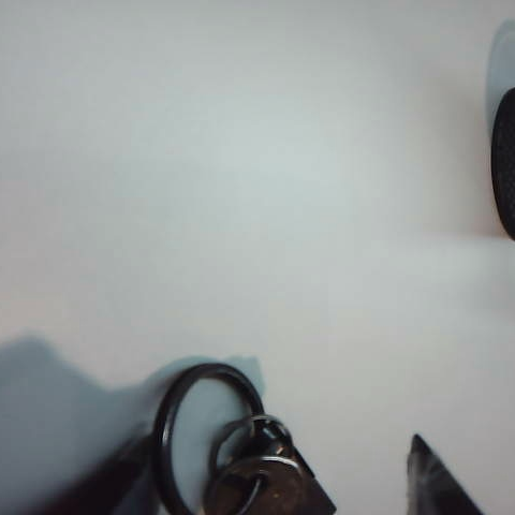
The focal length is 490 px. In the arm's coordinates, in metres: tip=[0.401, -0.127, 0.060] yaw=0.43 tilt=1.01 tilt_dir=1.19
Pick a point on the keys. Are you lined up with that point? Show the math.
Keys: pixel (244, 472)
Going straight down, the gripper lands at: (199, 430)
Gap right in the image ≈ 0.009 m
Gap up in the image ≈ -0.010 m
Image right, in the arm's axes = (cos(yaw), sin(yaw)) = (cos(0.43), sin(0.43)) = (0.909, 0.417)
Image up, in the arm's axes = (-sin(yaw), cos(yaw)) = (-0.417, 0.909)
Move = gap right × image right + gap up × image up = 0.009 × (0.909, 0.417) + (-0.010) × (-0.417, 0.909) = (0.012, -0.005) m
Target = tip + move = (0.401, -0.127) + (0.012, -0.005) = (0.413, -0.132) m
Length of the move = √(0.012² + (-0.005)²) = 0.013 m
Lined up (within 0.02 m)? 0.013 < 0.02, so yes
